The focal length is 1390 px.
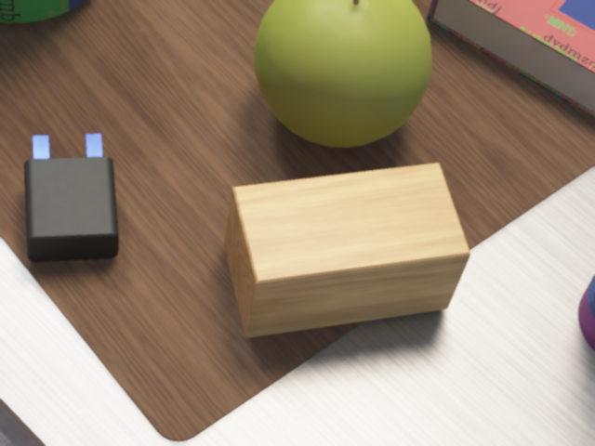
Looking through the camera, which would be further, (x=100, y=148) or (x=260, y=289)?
(x=100, y=148)

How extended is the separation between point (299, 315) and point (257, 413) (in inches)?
1.65

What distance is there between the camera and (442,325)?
57.3cm

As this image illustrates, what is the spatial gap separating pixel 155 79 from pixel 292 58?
8.4 centimetres

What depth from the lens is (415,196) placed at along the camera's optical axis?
0.551 meters

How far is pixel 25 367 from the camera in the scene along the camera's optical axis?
53.9 centimetres

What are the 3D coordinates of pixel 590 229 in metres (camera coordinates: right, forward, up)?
(0.129, 0.610, -0.003)

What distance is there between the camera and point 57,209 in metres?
0.557

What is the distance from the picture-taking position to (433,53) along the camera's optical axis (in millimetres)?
653

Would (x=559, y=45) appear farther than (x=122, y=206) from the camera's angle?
Yes

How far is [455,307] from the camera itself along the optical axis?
0.579 meters

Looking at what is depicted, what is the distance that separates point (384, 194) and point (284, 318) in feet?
0.207

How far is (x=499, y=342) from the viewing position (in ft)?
1.877

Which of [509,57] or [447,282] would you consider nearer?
[447,282]

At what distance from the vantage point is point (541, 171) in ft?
2.042

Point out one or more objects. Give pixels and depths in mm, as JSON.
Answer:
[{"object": "plug", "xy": [71, 204], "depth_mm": 559}]

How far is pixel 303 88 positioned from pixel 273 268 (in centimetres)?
8.5

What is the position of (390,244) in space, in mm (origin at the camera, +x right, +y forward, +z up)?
(36, 537, -8)
